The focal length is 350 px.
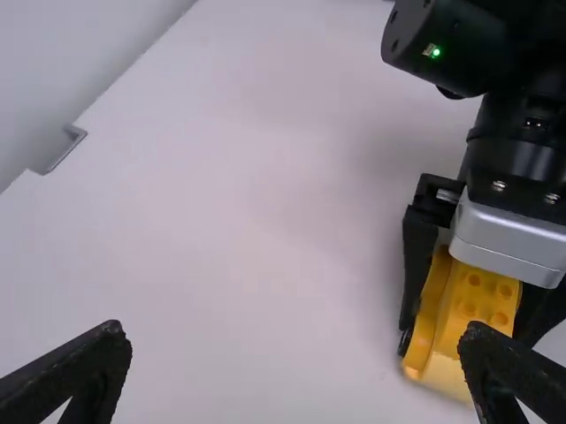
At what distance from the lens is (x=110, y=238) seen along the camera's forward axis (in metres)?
0.304

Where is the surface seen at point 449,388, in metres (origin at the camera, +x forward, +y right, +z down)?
(0.198, 0.092, 0.100)

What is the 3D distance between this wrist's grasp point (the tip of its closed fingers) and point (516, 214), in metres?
0.112

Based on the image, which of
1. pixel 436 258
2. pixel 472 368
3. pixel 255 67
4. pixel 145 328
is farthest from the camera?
pixel 255 67

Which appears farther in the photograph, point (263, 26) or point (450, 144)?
point (263, 26)

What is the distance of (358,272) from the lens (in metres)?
0.263

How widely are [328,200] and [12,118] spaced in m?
0.335

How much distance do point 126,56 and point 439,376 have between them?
48.9 cm

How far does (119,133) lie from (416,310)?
0.337 m

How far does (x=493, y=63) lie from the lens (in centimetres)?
15.4

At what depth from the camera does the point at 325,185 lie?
1.000 ft

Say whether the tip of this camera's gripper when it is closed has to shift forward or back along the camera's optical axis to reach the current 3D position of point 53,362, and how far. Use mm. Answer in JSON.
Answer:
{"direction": "back", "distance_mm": 27}

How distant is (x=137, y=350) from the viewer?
25.3 centimetres

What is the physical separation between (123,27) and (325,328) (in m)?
0.429

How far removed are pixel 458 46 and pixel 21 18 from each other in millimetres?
395

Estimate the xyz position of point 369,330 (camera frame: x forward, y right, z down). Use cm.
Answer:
(24.1, 5.5, 8.1)

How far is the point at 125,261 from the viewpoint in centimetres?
29.0

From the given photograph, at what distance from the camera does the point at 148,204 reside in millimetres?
317

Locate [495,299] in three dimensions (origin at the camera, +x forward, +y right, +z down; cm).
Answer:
(19.0, 11.4, 4.6)

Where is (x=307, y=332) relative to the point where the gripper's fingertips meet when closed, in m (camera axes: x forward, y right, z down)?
(0.150, 0.011, 0.049)

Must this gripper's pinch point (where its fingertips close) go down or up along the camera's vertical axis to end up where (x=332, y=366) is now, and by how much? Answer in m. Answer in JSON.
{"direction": "down", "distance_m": 0.068}

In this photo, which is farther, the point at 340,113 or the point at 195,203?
the point at 340,113

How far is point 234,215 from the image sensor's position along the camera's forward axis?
0.987 feet

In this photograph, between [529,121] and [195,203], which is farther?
[195,203]

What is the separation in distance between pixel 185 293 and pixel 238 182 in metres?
0.109

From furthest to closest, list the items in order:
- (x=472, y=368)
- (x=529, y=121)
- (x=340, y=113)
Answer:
(x=340, y=113)
(x=529, y=121)
(x=472, y=368)

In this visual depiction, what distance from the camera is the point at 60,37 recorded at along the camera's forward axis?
365mm
